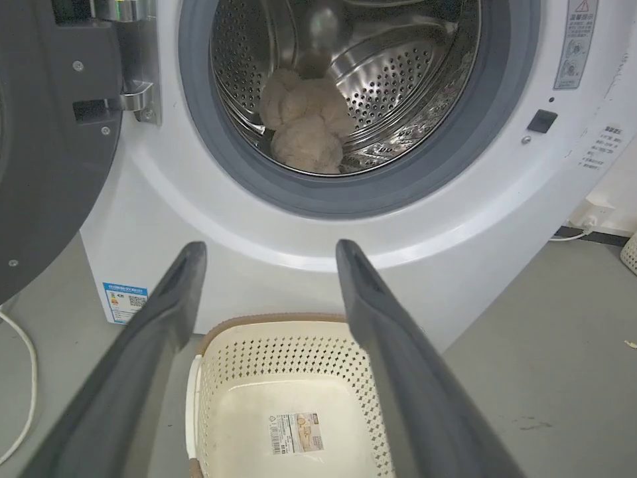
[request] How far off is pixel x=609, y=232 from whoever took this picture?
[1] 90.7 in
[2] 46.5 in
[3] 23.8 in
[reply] [2]
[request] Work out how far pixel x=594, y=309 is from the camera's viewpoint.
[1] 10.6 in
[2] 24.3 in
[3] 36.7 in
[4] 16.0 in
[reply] [3]
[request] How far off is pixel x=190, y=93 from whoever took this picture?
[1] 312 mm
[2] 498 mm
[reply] [1]
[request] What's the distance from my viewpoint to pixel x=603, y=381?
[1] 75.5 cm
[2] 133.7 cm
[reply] [1]
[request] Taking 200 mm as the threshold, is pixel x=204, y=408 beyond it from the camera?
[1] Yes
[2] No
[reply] [1]
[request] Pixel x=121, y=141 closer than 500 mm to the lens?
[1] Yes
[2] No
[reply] [1]
